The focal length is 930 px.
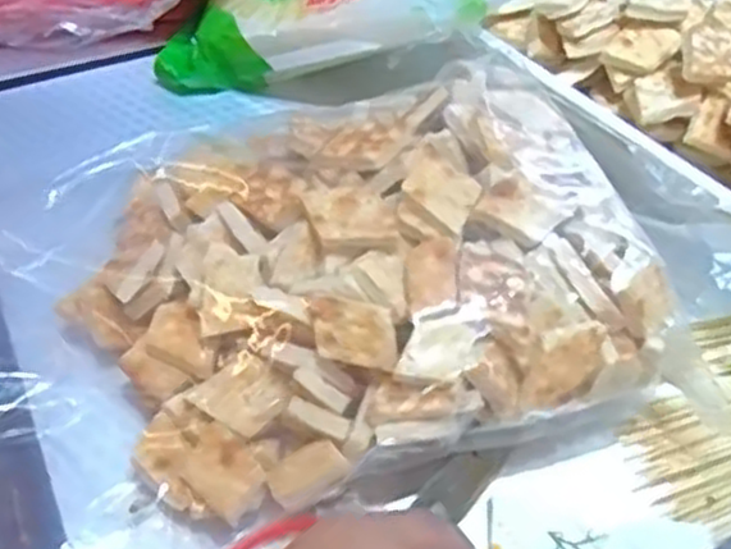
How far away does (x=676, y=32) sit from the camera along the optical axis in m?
0.557

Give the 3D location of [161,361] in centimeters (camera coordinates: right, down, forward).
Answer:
(-9.8, 4.2, 44.6)

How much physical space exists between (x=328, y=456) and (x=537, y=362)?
101 millimetres

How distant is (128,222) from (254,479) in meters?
0.173

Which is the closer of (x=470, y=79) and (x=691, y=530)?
(x=691, y=530)

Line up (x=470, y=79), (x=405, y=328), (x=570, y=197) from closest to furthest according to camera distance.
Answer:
1. (x=405, y=328)
2. (x=570, y=197)
3. (x=470, y=79)

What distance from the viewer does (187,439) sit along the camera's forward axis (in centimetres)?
42.6

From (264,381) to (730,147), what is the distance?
0.287 metres

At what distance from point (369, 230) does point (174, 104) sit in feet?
0.812

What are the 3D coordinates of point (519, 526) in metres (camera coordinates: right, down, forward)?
(0.070, 0.115, 0.446)

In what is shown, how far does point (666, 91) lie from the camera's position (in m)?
0.539

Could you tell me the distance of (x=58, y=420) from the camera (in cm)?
43.6

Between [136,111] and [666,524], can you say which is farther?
[136,111]

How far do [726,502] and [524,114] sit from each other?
0.699 ft

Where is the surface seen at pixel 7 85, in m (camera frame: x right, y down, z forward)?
(-0.250, -0.132, 0.622)

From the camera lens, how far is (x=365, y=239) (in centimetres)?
43.7

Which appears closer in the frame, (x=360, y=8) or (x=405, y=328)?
(x=405, y=328)

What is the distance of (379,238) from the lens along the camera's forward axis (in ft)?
1.435

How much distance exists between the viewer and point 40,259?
19.40 inches

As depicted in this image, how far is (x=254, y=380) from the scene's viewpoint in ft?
1.449

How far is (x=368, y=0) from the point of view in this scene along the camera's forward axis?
1.899ft

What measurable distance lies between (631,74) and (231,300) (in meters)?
0.283

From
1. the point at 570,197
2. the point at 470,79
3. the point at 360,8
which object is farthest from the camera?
the point at 360,8
